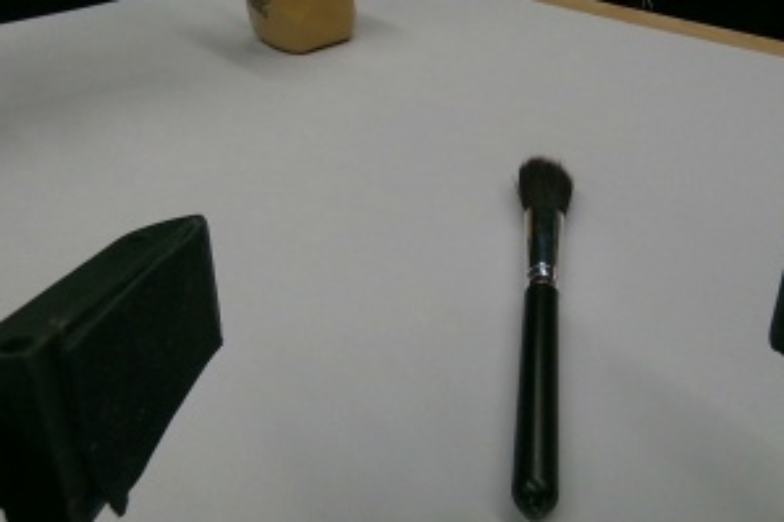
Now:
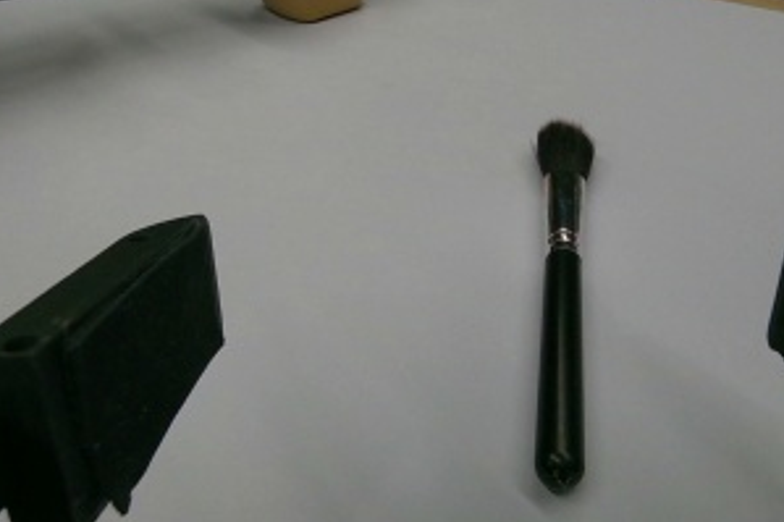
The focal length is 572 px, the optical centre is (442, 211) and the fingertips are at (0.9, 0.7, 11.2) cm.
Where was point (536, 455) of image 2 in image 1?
[512, 481]
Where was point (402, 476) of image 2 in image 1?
[383, 498]
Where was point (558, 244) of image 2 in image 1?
[537, 278]
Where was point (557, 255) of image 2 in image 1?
[535, 289]
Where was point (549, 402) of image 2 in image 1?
[526, 432]
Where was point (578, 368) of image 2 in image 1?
[554, 398]
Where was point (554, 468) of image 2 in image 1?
[530, 495]
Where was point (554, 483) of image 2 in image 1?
[529, 510]
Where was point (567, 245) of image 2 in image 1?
[546, 279]
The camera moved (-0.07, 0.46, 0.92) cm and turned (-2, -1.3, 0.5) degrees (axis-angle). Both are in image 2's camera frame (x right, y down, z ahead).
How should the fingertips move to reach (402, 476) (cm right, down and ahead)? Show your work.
In image 1: (383, 498)
Lens distortion: small
Corrected for the turn = (383, 498) rotated by (2, 1.3, -0.5) degrees = (399, 473)
Parallax in x = 399 − 402 = -3 px, too small to triangulate
Depth by eye ≈ 13.9 cm
Right of the camera = (x − centre x) × depth / focal length = (402 − 442) × 13.9 / 572 = -1.0 cm
Down from the camera = (y − centre y) × depth / focal length = (476 − 211) × 13.9 / 572 = 6.4 cm
Offset = (right, down, depth) − fingertips = (-1.0, 6.4, 13.9) − (0.9, 0.7, 11.2) = (-1.9, 5.7, 2.7) cm
Is that point where the fingertips would close? no
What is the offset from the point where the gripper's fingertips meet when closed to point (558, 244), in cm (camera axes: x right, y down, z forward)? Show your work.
In image 1: (537, 278)
Lens distortion: small, but the parallax is too slight for a reliable depth
Depth by eye ≈ 18.6 cm
Right of the camera = (x − centre x) × depth / focal length = (558 − 442) × 18.6 / 572 = 3.8 cm
Down from the camera = (y − centre y) × depth / focal length = (244 − 211) × 18.6 / 572 = 1.1 cm
Offset = (right, down, depth) − fingertips = (3.8, 1.1, 18.6) − (0.9, 0.7, 11.2) = (2.9, 0.4, 7.4) cm
Is that point where the fingertips would close? no
